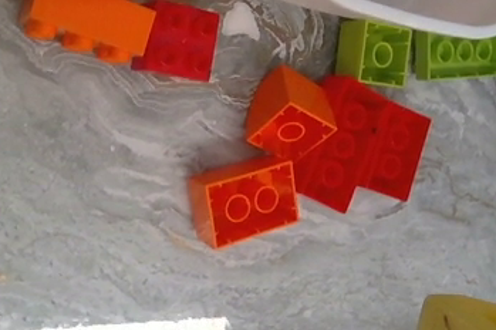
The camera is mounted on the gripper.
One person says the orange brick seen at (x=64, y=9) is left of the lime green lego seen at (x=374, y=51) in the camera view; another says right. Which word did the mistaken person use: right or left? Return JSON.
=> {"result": "right"}
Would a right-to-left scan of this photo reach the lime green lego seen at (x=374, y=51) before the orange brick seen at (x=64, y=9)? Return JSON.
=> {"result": "yes"}
